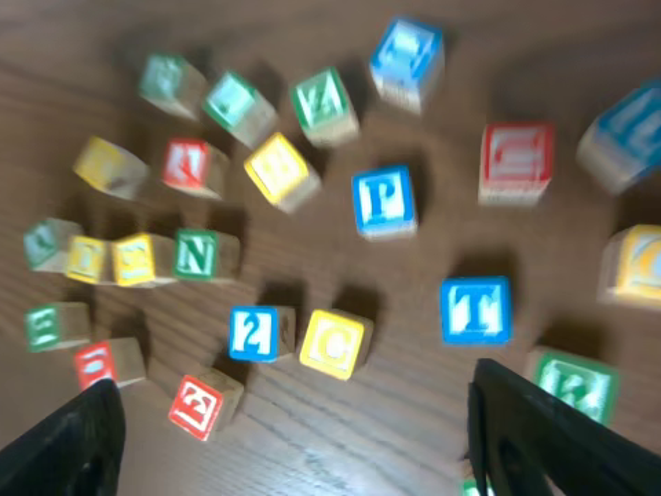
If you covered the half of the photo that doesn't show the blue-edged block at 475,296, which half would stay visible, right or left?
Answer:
Right
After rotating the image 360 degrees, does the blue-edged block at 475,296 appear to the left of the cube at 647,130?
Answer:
Yes
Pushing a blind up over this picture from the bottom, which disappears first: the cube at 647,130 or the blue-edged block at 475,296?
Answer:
The blue-edged block
